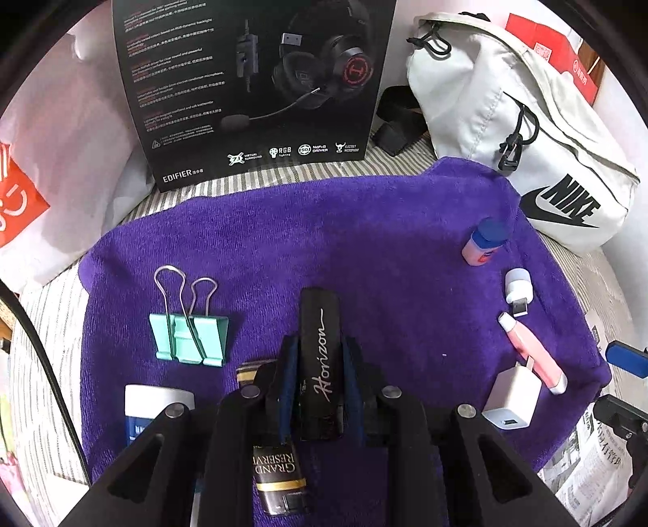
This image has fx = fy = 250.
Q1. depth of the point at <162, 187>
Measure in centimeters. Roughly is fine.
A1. About 19 centimeters.

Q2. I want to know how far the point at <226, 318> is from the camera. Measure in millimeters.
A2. Around 126 millimeters.

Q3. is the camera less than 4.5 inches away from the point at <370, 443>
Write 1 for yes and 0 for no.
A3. 1

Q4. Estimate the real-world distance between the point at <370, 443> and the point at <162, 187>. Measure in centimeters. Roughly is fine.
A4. Roughly 25 centimeters.

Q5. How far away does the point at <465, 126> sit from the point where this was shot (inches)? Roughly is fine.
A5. Roughly 6 inches from the viewpoint.

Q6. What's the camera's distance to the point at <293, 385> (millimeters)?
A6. It's about 95 millimeters away.

